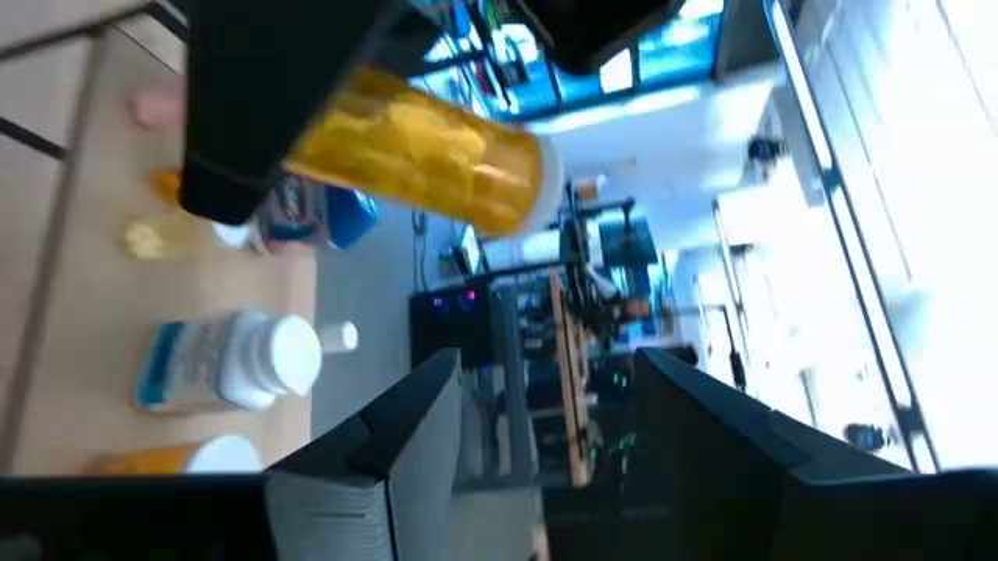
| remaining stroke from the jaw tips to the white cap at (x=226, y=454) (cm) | 8.8 |
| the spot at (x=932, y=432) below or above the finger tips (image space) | below |
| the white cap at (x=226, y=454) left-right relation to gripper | left |
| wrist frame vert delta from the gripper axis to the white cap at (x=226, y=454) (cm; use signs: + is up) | -9.8 |
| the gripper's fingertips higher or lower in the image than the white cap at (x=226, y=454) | higher |
